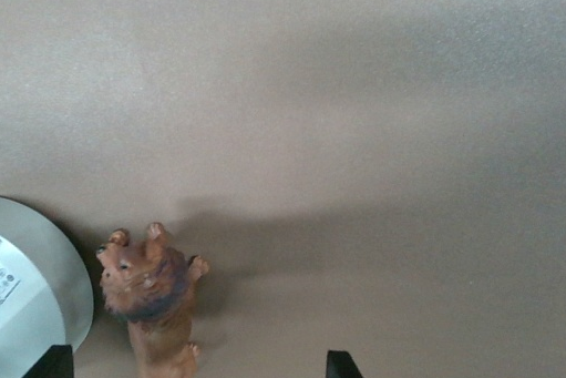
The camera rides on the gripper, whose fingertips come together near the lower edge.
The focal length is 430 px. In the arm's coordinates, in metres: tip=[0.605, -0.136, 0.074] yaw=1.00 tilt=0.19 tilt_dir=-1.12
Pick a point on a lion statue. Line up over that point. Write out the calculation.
Lion statue: at (152, 307)
Where the gripper would land: (222, 288)
Gap right in the picture ≈ -0.019 m
Gap up in the picture ≈ 0.024 m, after correcting for the viewing angle (in raw pixels, the point is below the landing spot)
Picture right, in the arm's axes = (cos(yaw), sin(yaw)) = (cos(1.00), sin(1.00)) = (0.540, 0.841)
Picture up, in the arm's axes = (-sin(yaw), cos(yaw)) = (-0.841, 0.540)
Move = gap right × picture right + gap up × picture up = -0.019 × (0.540, 0.841) + 0.024 × (-0.841, 0.540) = (-0.030, -0.003) m
Goal = tip + move = (0.605, -0.136) + (-0.030, -0.003) = (0.575, -0.139) m
Length of the move = √((-0.030)² + (-0.003)²) = 0.030 m
Already lined up (within 0.02 m)? 0.030 ≥ 0.02, so no
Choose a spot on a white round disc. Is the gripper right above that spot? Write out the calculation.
White round disc: at (35, 263)
Where the gripper would land: (222, 288)
Gap right in the picture ≈ -0.088 m
Gap up in the picture ≈ 0.026 m
Picture right, in the arm's axes = (cos(yaw), sin(yaw)) = (cos(1.00), sin(1.00)) = (0.540, 0.841)
Picture up, in the arm's axes = (-sin(yaw), cos(yaw)) = (-0.841, 0.540)
Move = gap right × picture right + gap up × picture up = -0.088 × (0.540, 0.841) + 0.026 × (-0.841, 0.540) = (-0.069, -0.060) m
Goal = tip + move = (0.605, -0.136) + (-0.069, -0.060) = (0.536, -0.196) m
Length of the move = √((-0.069)² + (-0.060)²) = 0.091 m
Lined up (within 0.02 m)? 0.091 ≥ 0.02, so no
